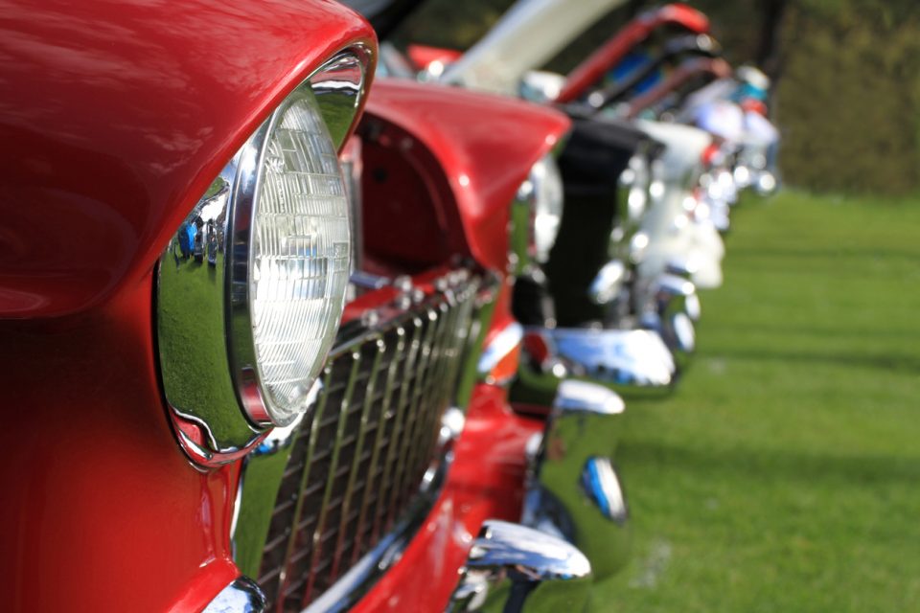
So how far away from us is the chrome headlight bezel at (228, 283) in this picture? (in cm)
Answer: 90.3 centimetres
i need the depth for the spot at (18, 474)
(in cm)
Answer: 87.8 centimetres
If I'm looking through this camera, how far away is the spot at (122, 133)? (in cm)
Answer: 84.3 centimetres
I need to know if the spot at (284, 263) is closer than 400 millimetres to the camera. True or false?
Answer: false
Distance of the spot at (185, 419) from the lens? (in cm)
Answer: 91.9 centimetres
